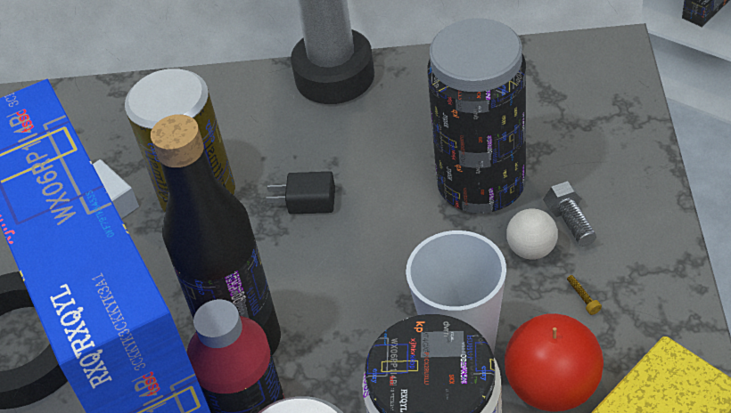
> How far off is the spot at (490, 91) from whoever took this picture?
Approximately 852 mm.
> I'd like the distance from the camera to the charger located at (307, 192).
Approximately 960 mm.
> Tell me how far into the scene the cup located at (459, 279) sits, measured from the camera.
Approximately 850 mm.
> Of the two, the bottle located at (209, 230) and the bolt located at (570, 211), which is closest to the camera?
The bottle.
